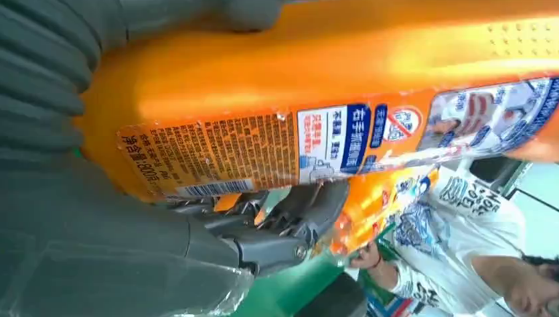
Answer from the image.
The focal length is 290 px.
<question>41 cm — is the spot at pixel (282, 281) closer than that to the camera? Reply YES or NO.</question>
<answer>NO</answer>
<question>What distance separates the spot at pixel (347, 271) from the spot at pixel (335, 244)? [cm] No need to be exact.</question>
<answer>approx. 37 cm</answer>
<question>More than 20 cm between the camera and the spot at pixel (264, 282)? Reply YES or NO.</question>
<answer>YES</answer>
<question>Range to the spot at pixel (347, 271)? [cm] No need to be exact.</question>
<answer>approx. 82 cm</answer>
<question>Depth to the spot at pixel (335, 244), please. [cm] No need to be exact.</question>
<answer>approx. 51 cm</answer>
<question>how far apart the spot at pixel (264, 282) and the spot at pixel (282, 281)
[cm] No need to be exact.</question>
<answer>approx. 6 cm</answer>
